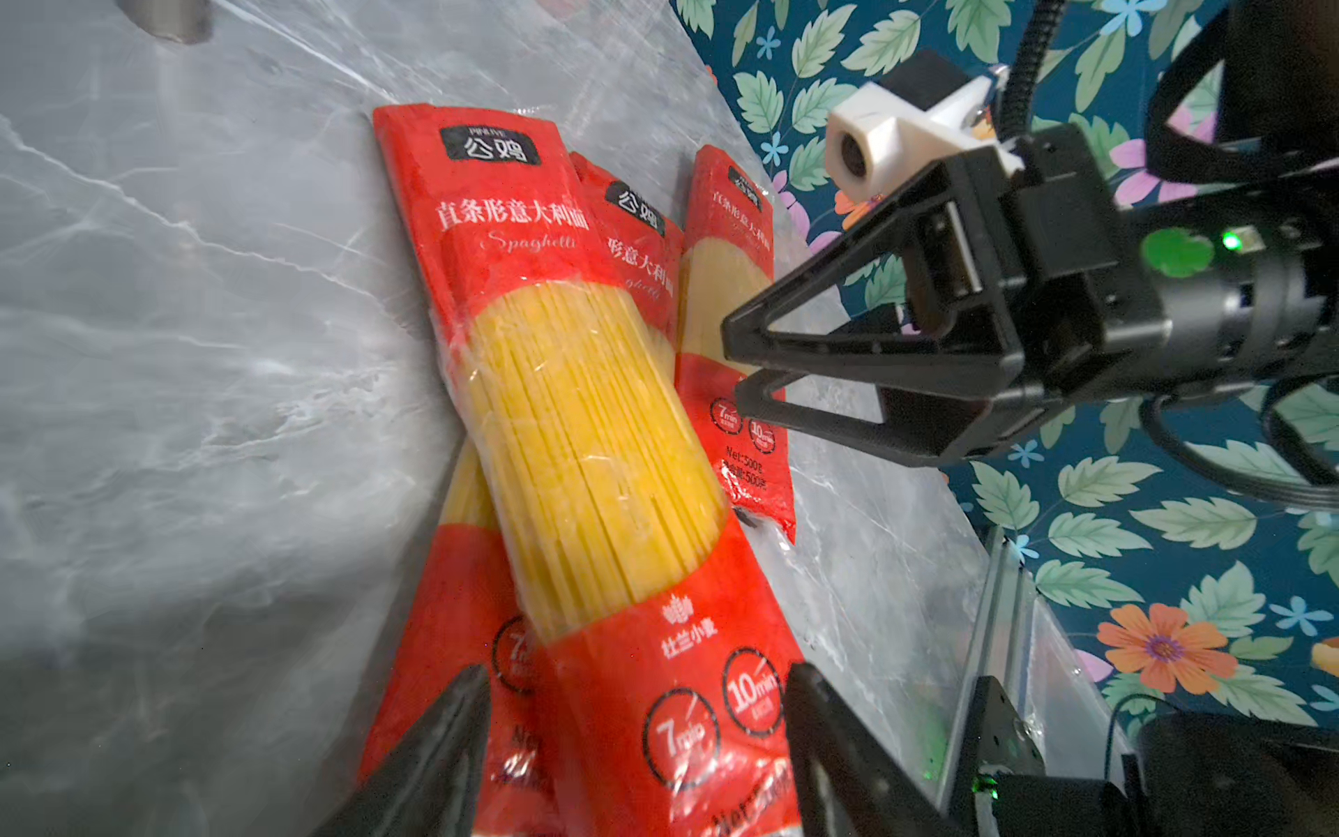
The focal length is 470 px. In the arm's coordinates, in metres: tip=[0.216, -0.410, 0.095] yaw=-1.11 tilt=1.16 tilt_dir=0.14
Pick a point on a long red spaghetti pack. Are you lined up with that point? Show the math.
Long red spaghetti pack: at (667, 652)
Where the gripper would land if lowered vertically: (563, 706)
Gap right in the image ≈ 0.019 m
Gap up in the image ≈ 0.012 m
Image right, in the arm's axes = (cos(yaw), sin(yaw)) = (cos(-1.11), sin(-1.11)) = (0.445, -0.896)
Image up, in the arm's axes = (-sin(yaw), cos(yaw)) = (0.896, 0.445)
Move = gap right · image right + gap up · image up = 0.019 · (0.445, -0.896) + 0.012 · (0.896, 0.445) = (0.019, -0.012) m
Goal = tip + move = (0.216, -0.410) + (0.019, -0.012) = (0.235, -0.422) m
Distance to move = √(0.019² + (-0.012)²) = 0.022 m
Lined up (within 0.02 m)? 0.022 ≥ 0.02, so no
